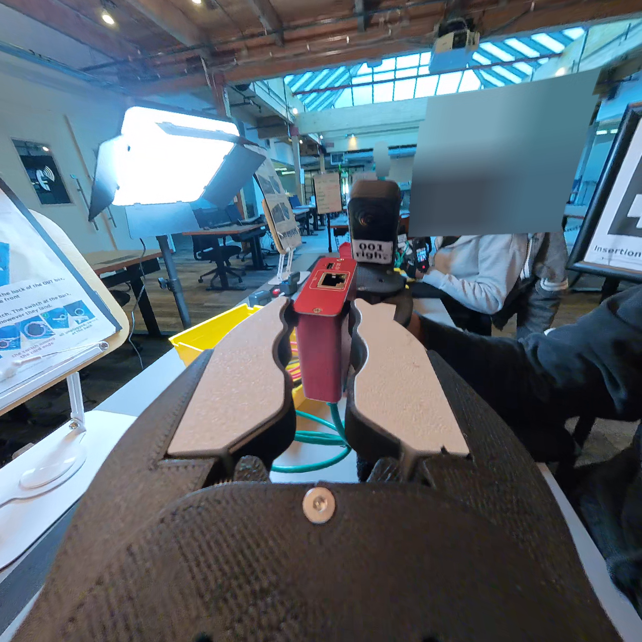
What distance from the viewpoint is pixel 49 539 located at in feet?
1.033

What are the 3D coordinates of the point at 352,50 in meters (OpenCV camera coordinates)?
(0.471, -4.076, 4.056)

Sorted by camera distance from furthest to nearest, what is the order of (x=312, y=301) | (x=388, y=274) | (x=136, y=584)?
(x=388, y=274), (x=312, y=301), (x=136, y=584)

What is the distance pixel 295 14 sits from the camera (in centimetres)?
386.4

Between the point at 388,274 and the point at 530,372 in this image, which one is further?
the point at 530,372

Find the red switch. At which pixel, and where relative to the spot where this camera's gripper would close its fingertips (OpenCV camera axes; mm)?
(321,350), offset (1, 24, -9)

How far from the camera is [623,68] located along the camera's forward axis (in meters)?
4.612

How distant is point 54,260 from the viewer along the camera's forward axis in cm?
39.5

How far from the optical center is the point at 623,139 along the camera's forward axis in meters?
0.513

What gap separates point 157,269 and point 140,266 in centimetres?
13.1

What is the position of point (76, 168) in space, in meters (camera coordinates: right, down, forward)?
(-3.801, -2.381, 4.192)

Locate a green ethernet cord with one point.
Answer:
(312, 437)

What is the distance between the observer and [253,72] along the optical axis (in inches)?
173.48

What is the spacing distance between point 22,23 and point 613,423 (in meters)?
6.871

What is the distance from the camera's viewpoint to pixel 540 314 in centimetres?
96.5

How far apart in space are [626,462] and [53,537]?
647mm

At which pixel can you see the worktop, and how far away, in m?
[145, 385], 0.577 m

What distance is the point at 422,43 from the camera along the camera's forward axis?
152.23 inches

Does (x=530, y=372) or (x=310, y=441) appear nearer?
(x=310, y=441)

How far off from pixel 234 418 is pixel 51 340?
1.472ft
